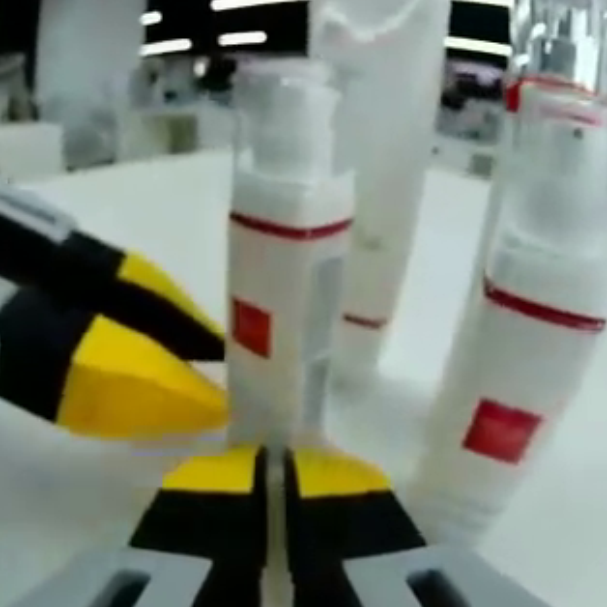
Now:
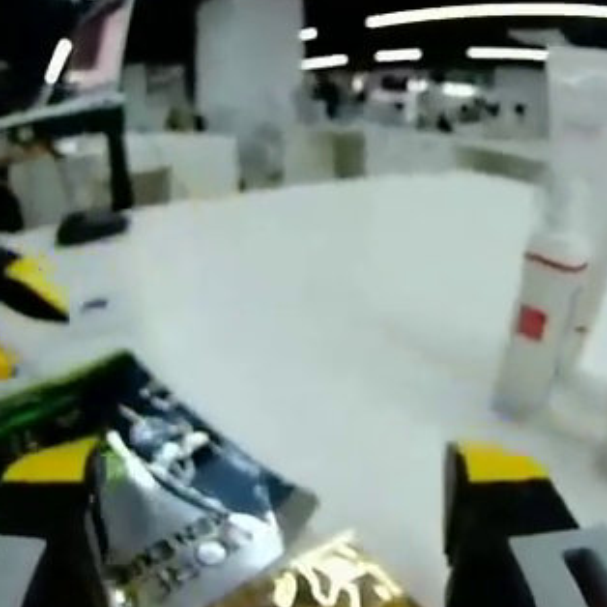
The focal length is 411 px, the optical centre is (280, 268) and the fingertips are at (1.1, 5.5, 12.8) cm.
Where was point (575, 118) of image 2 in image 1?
[344, 21]
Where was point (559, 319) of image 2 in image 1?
[297, 315]
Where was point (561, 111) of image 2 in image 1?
[325, 11]
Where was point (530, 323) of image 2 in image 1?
[249, 328]
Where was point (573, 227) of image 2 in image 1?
[308, 158]
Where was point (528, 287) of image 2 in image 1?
[239, 270]
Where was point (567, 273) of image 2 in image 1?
[302, 240]
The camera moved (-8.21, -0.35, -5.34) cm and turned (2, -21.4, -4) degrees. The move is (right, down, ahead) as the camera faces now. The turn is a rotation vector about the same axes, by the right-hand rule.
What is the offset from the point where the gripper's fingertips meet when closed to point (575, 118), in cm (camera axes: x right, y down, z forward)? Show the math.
Same point in image 1: (344, 21)
Lens distortion: too large to triangulate
Depth ≈ 16.5 cm
Right of the camera ≈ 15.6 cm
Down from the camera ≈ -7.9 cm
From the fingertips = (right, down, depth) - fingertips = (15.6, -7.9, 16.5) - (1.1, 5.5, 12.8) = (14.5, -13.4, 3.7) cm
Between the fingers? no
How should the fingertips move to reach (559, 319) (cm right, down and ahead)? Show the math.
Same point in image 1: (297, 315)
Lens distortion: too large to triangulate
Depth ≈ 14.9 cm
Right of the camera ≈ 12.2 cm
Down from the camera ≈ 2.3 cm
From the fingertips = (right, down, depth) - fingertips = (12.2, 2.3, 14.9) - (1.1, 5.5, 12.8) = (11.1, -3.2, 2.1) cm
Between the fingers? no
